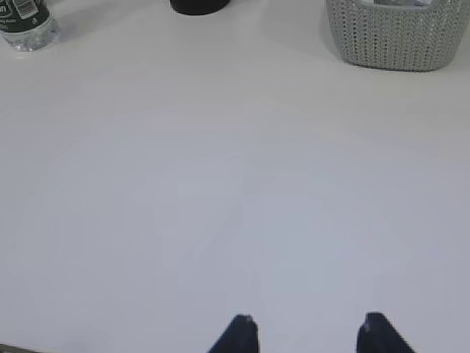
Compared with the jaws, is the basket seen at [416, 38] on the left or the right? right
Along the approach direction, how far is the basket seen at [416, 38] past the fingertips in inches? 16
